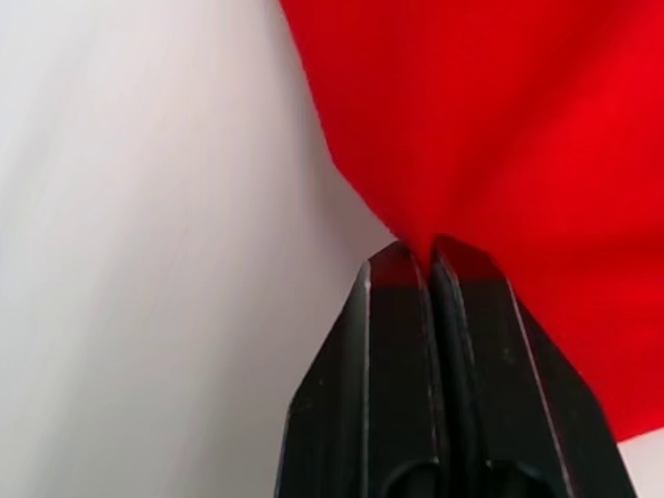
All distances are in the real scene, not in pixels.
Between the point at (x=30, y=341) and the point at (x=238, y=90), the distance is 77 millimeters.
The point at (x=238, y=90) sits 160 millimeters from the camera.
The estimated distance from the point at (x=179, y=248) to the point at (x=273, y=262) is 24 millimeters.
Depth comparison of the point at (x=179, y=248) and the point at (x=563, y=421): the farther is the point at (x=179, y=248).
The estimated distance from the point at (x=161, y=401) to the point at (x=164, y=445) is 9 millimeters.
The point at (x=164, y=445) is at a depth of 131 millimeters.
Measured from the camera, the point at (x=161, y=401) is 135 millimeters away.
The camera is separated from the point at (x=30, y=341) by 147 millimeters.
